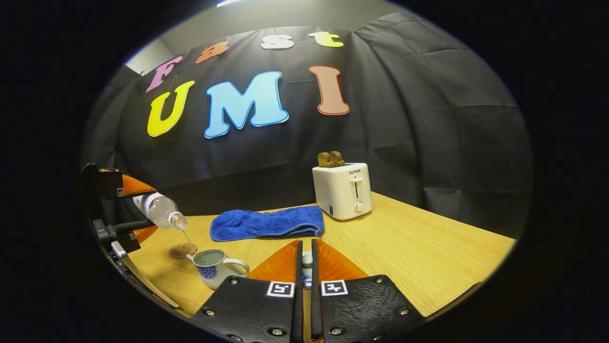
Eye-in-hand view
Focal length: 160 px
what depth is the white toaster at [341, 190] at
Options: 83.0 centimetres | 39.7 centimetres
39.7 centimetres
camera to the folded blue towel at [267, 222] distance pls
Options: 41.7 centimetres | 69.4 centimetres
41.7 centimetres
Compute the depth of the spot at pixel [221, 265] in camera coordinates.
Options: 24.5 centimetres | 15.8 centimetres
15.8 centimetres
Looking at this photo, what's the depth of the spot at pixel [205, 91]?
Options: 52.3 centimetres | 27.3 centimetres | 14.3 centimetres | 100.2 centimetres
52.3 centimetres
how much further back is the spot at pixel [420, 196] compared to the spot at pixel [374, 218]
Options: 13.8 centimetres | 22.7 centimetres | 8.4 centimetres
13.8 centimetres
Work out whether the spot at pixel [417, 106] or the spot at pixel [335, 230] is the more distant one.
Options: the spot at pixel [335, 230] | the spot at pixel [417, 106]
the spot at pixel [417, 106]
